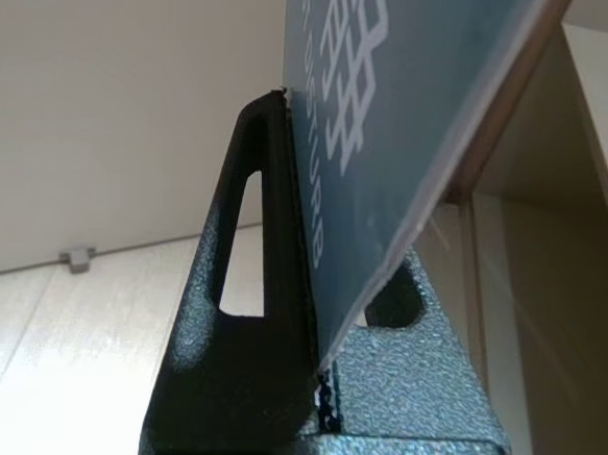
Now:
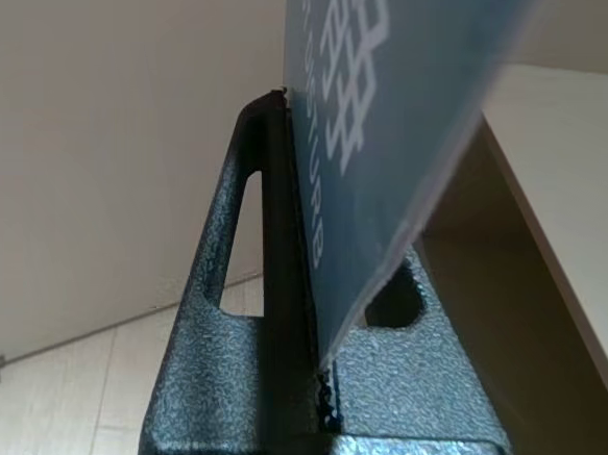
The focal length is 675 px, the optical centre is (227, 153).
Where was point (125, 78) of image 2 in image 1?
[234, 10]
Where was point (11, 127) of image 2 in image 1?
[126, 45]
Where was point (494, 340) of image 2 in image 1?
[553, 301]
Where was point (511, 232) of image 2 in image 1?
[589, 201]
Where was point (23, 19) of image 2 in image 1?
out of view
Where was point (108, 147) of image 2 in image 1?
[210, 72]
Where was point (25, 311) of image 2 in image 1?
[117, 212]
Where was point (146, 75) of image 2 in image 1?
[254, 9]
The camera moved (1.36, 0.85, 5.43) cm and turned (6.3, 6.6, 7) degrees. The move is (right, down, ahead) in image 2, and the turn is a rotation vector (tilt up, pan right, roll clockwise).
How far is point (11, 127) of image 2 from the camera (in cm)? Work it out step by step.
Same point in image 1: (126, 45)
Lens distortion: small
Without the rotation = (126, 45) rotated by (-6.3, -6.6, -7) degrees = (38, 136)
Parallax in x = 38 - 11 = 27 px
Pixels from centre = 38 - 227 = -189 px
Depth = (focal length * move right - pixels from centre * move ahead) / parallax = (675 * 1.36 - (-189) * 5.43) / 27 = (918 - (-1026.27)) / 27 = 1944.27 / 27 = 72.0 cm
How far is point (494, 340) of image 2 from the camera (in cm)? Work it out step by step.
Same point in image 1: (553, 301)
Lens distortion: small
Without the rotation = (553, 301) rotated by (-6.3, -6.6, -7) degrees = (488, 336)
Parallax in x = 488 - 494 = -6 px, too small to triangulate
Depth ≈ 93.1 cm
